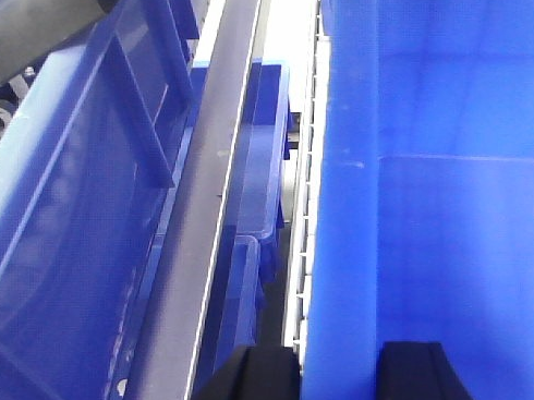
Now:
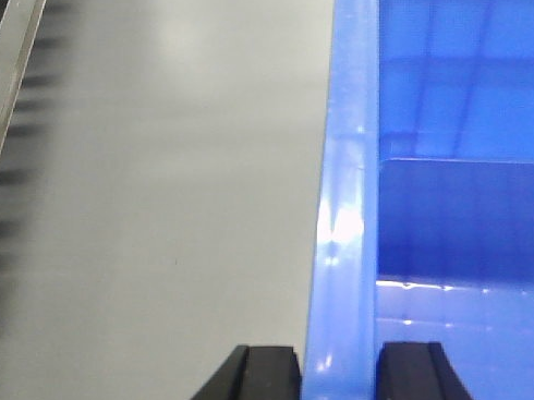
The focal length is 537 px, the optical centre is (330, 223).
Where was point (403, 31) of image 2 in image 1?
[399, 28]
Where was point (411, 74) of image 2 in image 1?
[406, 71]
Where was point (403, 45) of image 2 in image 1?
[399, 42]
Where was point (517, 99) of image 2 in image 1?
[511, 97]
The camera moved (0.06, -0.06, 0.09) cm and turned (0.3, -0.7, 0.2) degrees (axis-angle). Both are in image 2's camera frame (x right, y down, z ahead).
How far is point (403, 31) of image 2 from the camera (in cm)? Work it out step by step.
Match in image 1: (399, 28)
Lens distortion: small
Without the rotation = (399, 28) rotated by (-0.3, 0.7, -0.2) degrees = (405, 31)
Shift in x = 405 - 403 = 2 px, too small to triangulate
Depth ≈ 25.5 cm
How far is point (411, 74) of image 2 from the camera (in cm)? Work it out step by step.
Match in image 1: (406, 71)
Lens distortion: small
Without the rotation = (406, 71) rotated by (-0.3, 0.7, -0.2) degrees = (412, 73)
Shift in x = 412 - 411 = 1 px, too small to triangulate
Depth ≈ 27.7 cm
